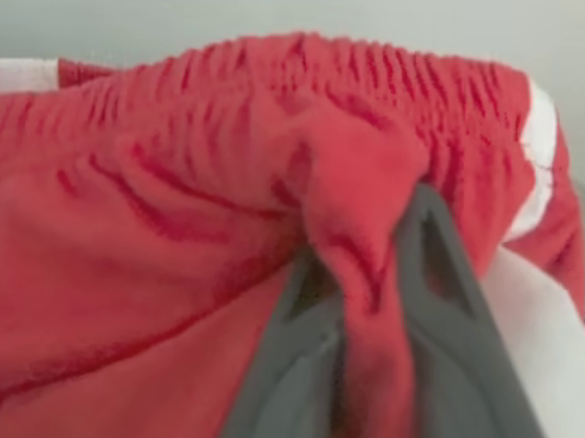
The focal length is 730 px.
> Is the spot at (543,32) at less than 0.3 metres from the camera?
No
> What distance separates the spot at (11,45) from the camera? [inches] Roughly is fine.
24
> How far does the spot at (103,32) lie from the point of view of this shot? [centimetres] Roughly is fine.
62
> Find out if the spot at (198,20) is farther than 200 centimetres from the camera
No
